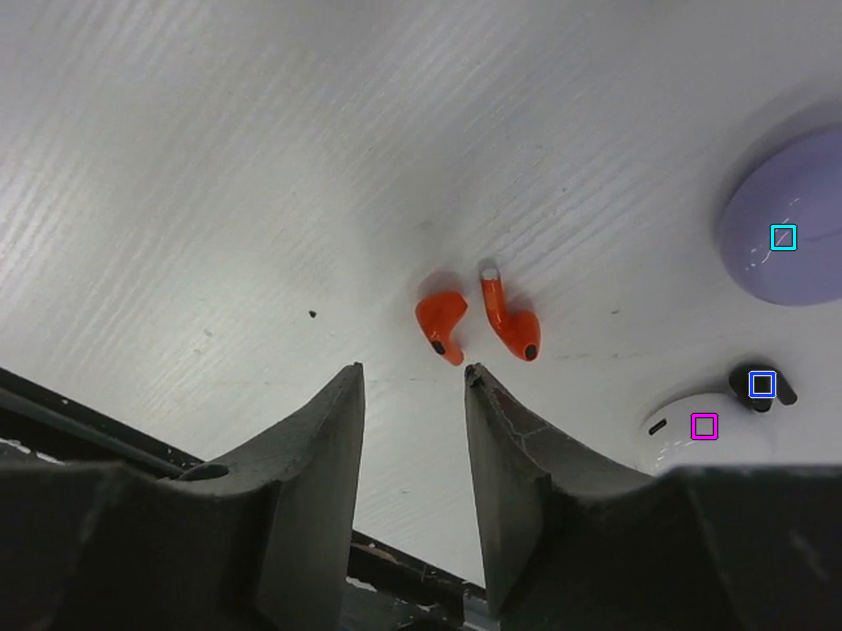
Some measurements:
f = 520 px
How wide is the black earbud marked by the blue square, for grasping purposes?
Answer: 1.9 cm
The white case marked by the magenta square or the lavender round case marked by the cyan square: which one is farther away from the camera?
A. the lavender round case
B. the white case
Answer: B
